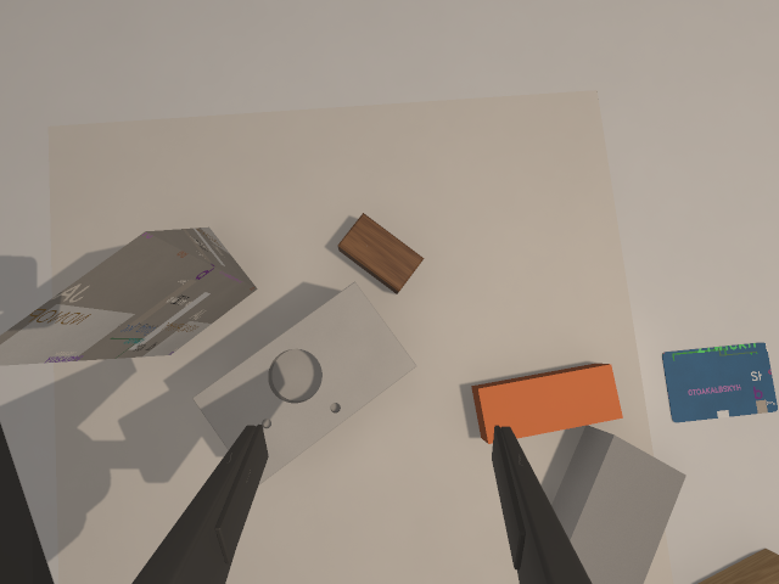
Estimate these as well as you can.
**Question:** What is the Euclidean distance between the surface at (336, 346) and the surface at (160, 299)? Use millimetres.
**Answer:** 97

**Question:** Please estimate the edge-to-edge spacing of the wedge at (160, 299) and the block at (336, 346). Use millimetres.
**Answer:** 44

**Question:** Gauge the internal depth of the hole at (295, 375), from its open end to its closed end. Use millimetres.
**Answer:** 11

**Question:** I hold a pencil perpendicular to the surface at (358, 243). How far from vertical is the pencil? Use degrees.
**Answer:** 0

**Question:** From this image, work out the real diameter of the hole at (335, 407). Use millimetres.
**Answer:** 6

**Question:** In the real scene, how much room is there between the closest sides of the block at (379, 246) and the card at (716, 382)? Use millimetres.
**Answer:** 201

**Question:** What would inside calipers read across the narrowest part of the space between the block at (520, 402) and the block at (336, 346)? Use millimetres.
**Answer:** 53

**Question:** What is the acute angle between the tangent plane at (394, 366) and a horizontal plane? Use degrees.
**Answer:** 0

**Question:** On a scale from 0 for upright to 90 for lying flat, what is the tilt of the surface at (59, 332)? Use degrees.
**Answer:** 0

